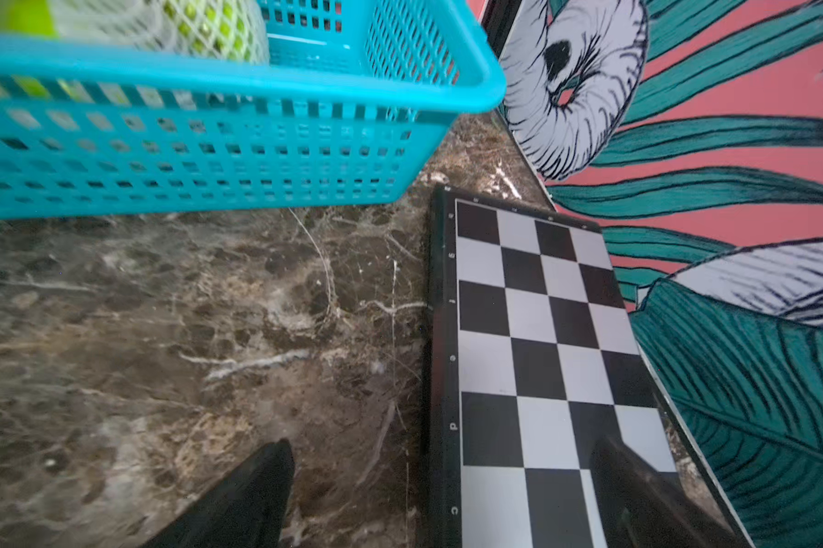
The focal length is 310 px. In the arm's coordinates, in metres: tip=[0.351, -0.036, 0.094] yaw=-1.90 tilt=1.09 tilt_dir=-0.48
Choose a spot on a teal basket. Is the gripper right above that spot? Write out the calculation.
Teal basket: at (130, 132)
Where the gripper would land: (393, 479)
Offset right in the picture ≈ -0.136 m
Offset up in the picture ≈ 0.109 m
Picture right, in the arm's axes = (cos(yaw), sin(yaw)) = (cos(-1.90), sin(-1.90)) = (-0.323, -0.946)
Picture up, in the arm's axes = (-sin(yaw), cos(yaw)) = (0.946, -0.323)
Move = offset right × picture right + offset up × picture up = -0.136 × (-0.323, -0.946) + 0.109 × (0.946, -0.323) = (0.147, 0.093) m
Goal = tip + move = (0.351, -0.036) + (0.147, 0.093) = (0.498, 0.057) m
Distance to move = √(0.147² + 0.093²) = 0.174 m
Lined up (within 0.02 m)? 0.174 ≥ 0.02, so no
